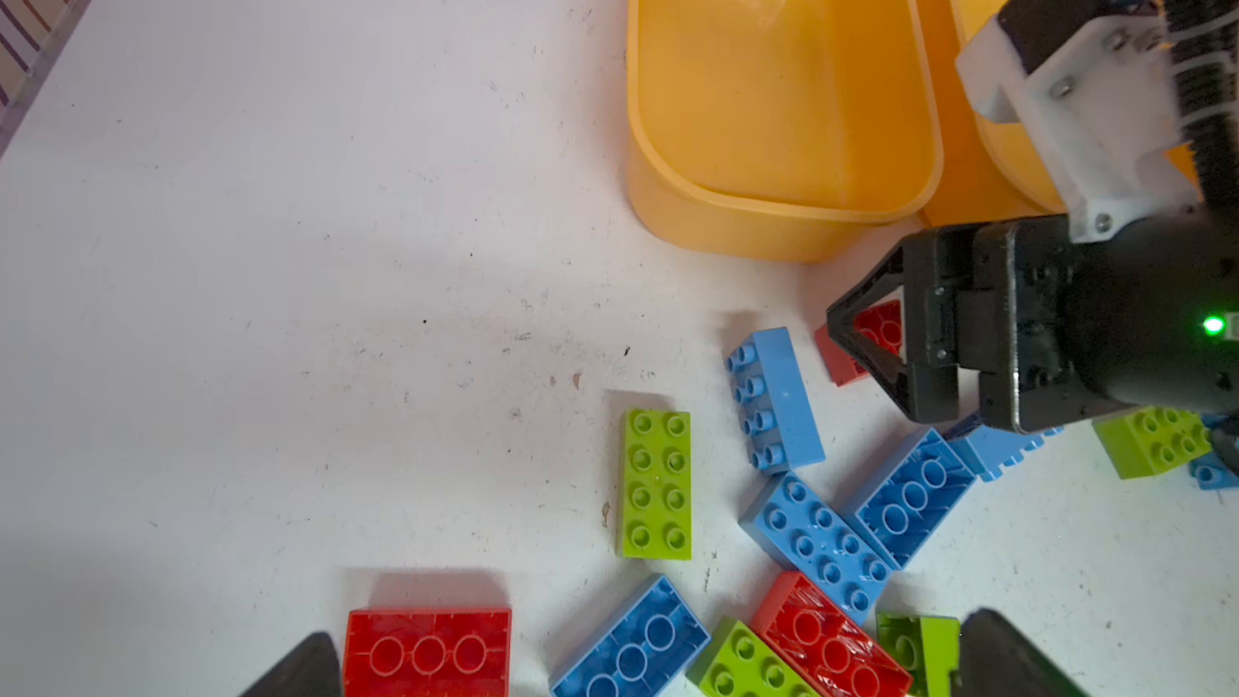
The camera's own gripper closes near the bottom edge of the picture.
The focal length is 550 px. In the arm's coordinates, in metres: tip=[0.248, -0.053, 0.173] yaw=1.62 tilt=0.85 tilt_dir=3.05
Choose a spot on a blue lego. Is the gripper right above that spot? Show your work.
Blue lego: at (629, 664)
Going straight down, the gripper lands at: (539, 617)
Offset right in the picture ≈ 0.037 m
Offset up in the picture ≈ -0.017 m
Picture right, in the arm's axes = (cos(yaw), sin(yaw)) = (cos(1.62), sin(1.62)) = (-0.049, 0.999)
Picture up, in the arm's axes = (-sin(yaw), cos(yaw)) = (-0.999, -0.049)
Move = offset right · picture right + offset up · picture up = 0.037 · (-0.049, 0.999) + (-0.017) · (-0.999, -0.049) = (0.015, 0.038) m
Target = tip + move = (0.248, -0.053) + (0.015, 0.038) = (0.263, -0.015) m
Length of the move = √(0.015² + 0.038²) = 0.041 m
Lined up (within 0.02 m)? 0.041 ≥ 0.02, so no
